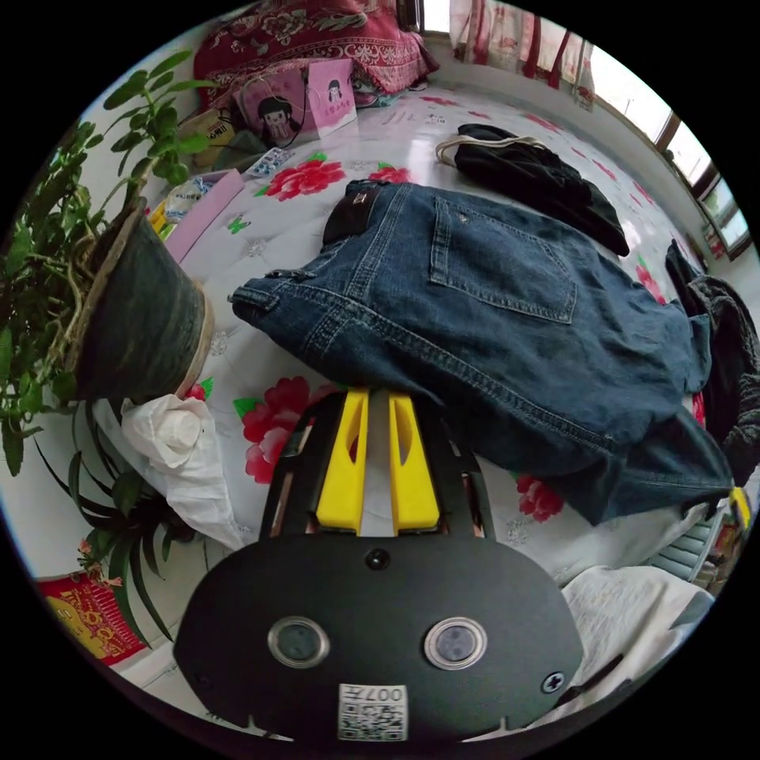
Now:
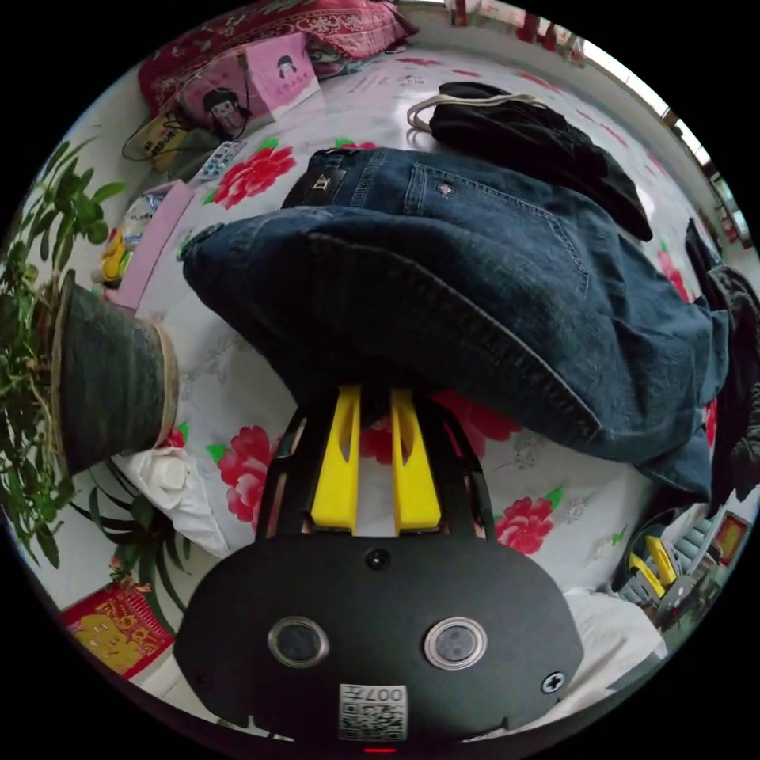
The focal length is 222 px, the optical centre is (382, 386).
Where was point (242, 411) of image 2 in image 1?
[282, 365]
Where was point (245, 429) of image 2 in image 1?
[283, 380]
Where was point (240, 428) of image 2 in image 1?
[278, 380]
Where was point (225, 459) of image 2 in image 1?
[253, 413]
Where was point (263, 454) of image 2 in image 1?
[299, 405]
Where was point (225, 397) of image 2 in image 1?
[266, 350]
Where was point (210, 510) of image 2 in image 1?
[222, 472]
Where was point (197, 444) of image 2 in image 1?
[220, 400]
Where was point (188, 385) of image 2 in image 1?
[224, 341]
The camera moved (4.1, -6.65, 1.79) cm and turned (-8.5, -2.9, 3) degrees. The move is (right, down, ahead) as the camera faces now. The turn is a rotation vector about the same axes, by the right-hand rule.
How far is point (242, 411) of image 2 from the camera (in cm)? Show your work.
Same point in image 1: (282, 365)
Lens distortion: too large to triangulate
Estimated depth ≈ 17.2 cm
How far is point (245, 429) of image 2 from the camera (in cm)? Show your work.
Same point in image 1: (283, 380)
Lens distortion: too large to triangulate
Estimated depth ≈ 17.2 cm
